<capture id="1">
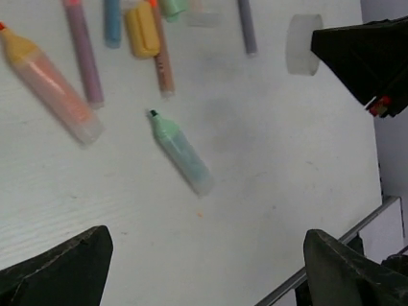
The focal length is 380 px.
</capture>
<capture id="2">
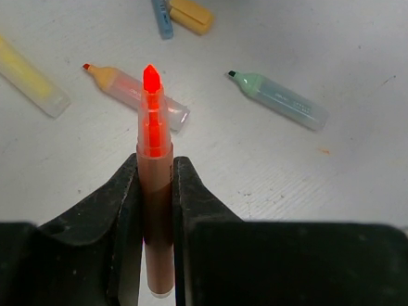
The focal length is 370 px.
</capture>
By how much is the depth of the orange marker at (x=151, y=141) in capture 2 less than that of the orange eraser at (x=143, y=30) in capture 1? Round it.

22 cm

